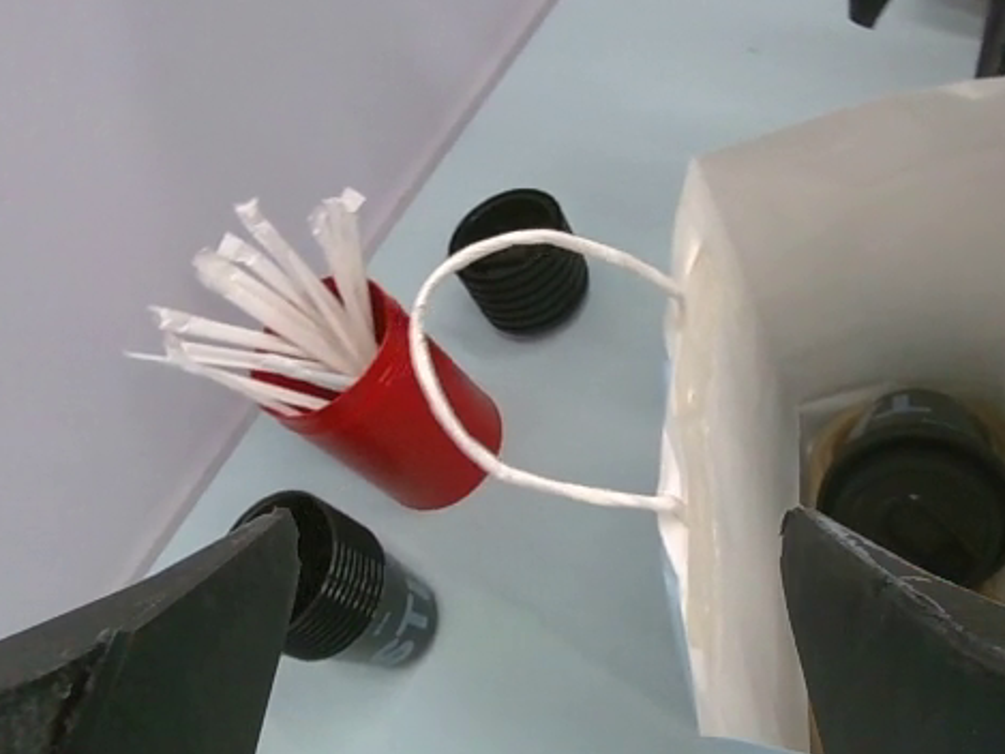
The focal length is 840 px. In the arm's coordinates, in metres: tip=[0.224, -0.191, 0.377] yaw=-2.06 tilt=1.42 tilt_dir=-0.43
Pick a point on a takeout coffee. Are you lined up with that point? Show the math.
Takeout coffee: pixel (918, 489)
Spot straight below the gripper: (713, 693)
Error right in the picture ≈ 0.077 m
Error up in the picture ≈ 0.106 m
Picture right, in the arm's axes = (cos(yaw), sin(yaw)) = (cos(-2.06), sin(-2.06)) = (-0.470, -0.883)
Picture up, in the arm's axes = (-sin(yaw), cos(yaw)) = (0.883, -0.470)
Move = error right · picture right + error up · picture up = 0.077 · (-0.470, -0.883) + 0.106 · (0.883, -0.470) = (0.057, -0.118) m
Goal = tip + move = (0.224, -0.191) + (0.057, -0.118) = (0.281, -0.309) m
Length of the move = √(0.057² + (-0.118)²) = 0.131 m
Lined up (within 0.02 m)? 0.131 ≥ 0.02, so no
